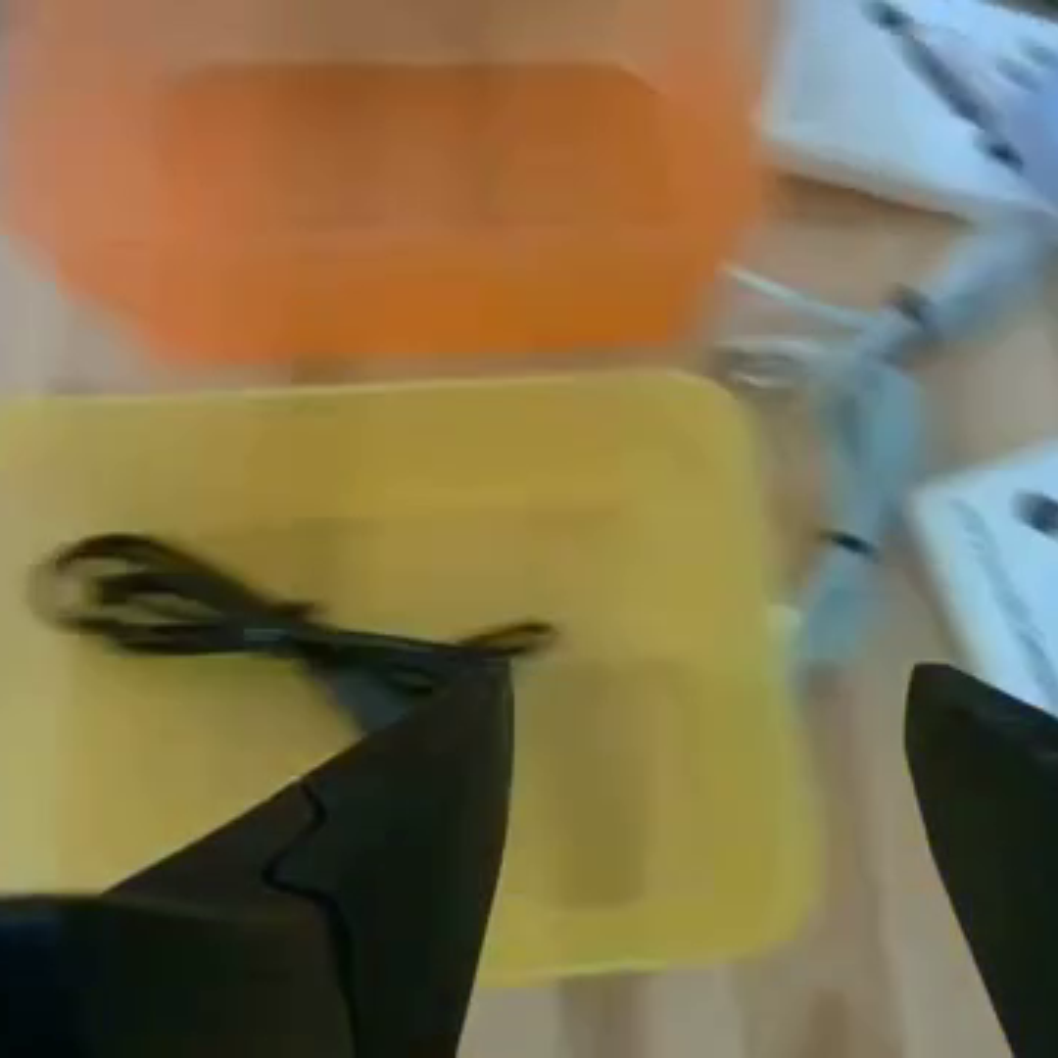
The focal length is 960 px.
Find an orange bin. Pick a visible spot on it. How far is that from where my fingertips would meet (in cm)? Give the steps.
Where the fingertips would meet: pixel (716, 705), depth ≈ 11.0 cm
Orange bin: pixel (321, 177), depth ≈ 30.3 cm
Forward = object depth - fingertip depth = 30.3 - 11.0 = 19.3 cm
Right of the fingertips ≈ -10.8 cm
Down from the fingertips ≈ -13.5 cm
Distance = sqrt(forward^2 + right^2 + down^2) = sqrt(19.3^2 + (-10.8)^2 + (-13.5)^2) = 25.9 cm
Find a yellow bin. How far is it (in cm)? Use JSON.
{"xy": [454, 509], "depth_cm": 27.0}
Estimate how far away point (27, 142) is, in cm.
29.5
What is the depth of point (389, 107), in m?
0.32
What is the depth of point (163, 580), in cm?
25.0
